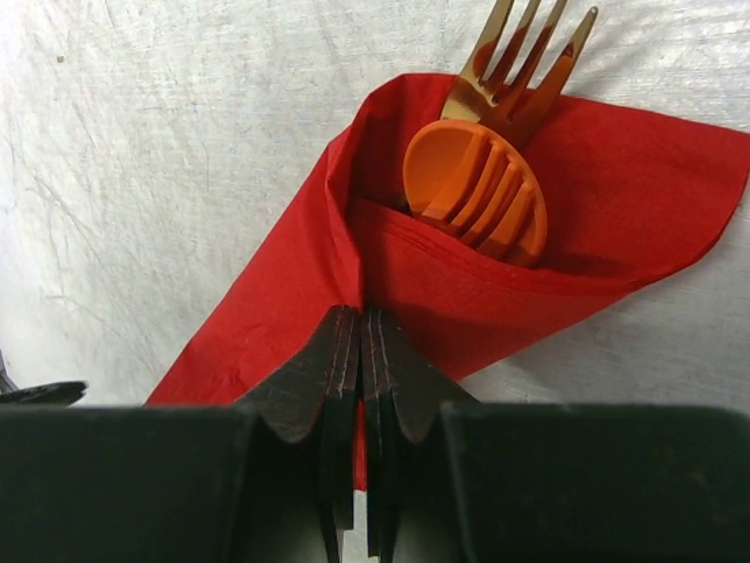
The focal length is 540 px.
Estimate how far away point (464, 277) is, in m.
0.122
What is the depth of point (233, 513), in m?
0.032
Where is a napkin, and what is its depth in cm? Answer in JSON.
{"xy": [642, 187], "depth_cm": 10.7}
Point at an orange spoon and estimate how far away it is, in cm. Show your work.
Location: (472, 187)
Endpoints: (408, 148), (545, 224)
Span in the image = sqrt((545 - 408)^2 + (224 - 148)^2) = 157 px
Physical span ≈ 3.6 cm
Depth = focal length * physical span / span in the image = 540 * 3.6 / 157 = 12.4 cm
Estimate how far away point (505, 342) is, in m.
0.126
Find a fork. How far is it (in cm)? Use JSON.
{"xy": [482, 98], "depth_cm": 11.9}
